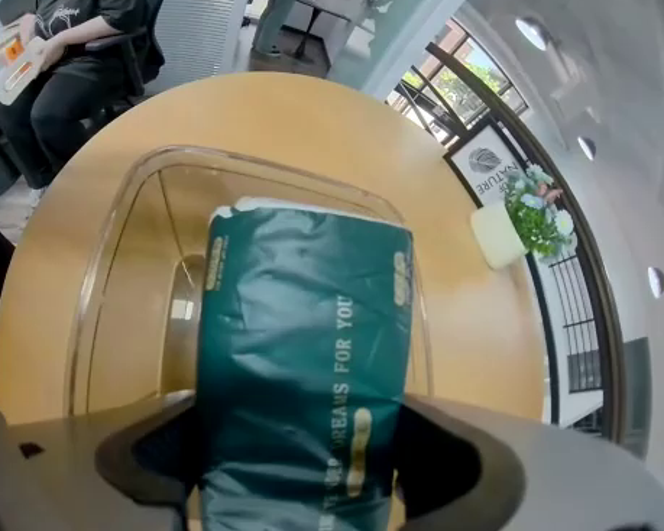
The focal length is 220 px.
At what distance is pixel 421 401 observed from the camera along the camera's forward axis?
84mm

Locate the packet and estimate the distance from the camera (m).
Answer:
(303,342), 0.075 m

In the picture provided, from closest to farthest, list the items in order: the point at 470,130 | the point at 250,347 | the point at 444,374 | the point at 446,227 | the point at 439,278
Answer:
the point at 250,347
the point at 444,374
the point at 439,278
the point at 446,227
the point at 470,130

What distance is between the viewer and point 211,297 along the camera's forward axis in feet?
0.24

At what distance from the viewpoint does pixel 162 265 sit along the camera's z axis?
0.463 feet

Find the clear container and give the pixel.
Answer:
(120, 255)

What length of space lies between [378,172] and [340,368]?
0.29 meters

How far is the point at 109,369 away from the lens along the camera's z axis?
0.09m

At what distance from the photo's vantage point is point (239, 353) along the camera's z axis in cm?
7.0

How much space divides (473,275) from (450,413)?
31.9cm

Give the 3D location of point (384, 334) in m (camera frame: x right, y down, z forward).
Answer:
(0.021, 0.027, 0.085)

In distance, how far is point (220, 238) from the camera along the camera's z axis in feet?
0.26

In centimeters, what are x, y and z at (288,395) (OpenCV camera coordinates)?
(-1.5, 4.8, 7.1)

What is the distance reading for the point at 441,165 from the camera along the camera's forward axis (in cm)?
44.6

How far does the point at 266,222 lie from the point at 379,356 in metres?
0.07

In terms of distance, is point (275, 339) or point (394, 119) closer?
point (275, 339)

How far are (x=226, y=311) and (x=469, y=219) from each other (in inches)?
18.30

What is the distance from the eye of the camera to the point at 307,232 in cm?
8.5

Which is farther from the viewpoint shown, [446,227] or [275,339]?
[446,227]
